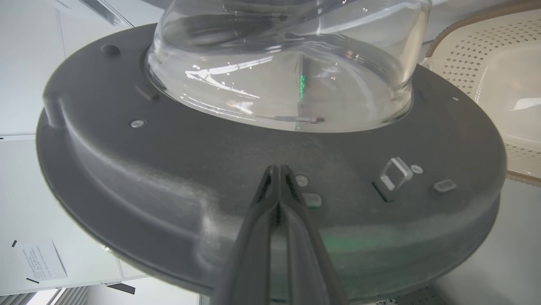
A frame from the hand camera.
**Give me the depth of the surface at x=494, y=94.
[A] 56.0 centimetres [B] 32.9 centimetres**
[B]

